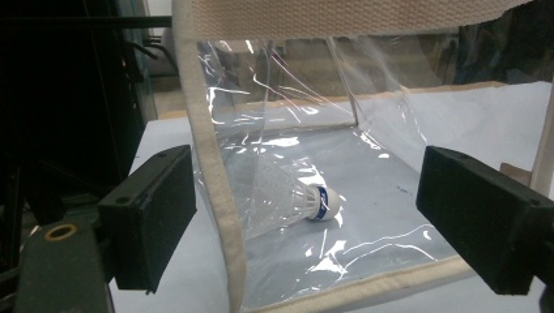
dist the surface at (282,35) to the white shuttlecock @ (297,198): 15.8 centimetres
the surface at (457,18) or the surface at (103,175) in front: the surface at (457,18)
camera proximity the surface at (520,118) vs the white shuttlecock @ (297,198): the white shuttlecock @ (297,198)
the surface at (325,26) depth: 12.1 centimetres
nearer of the surface at (235,227) and the surface at (299,172): the surface at (235,227)
the surface at (282,35) observed depth: 12.2 centimetres
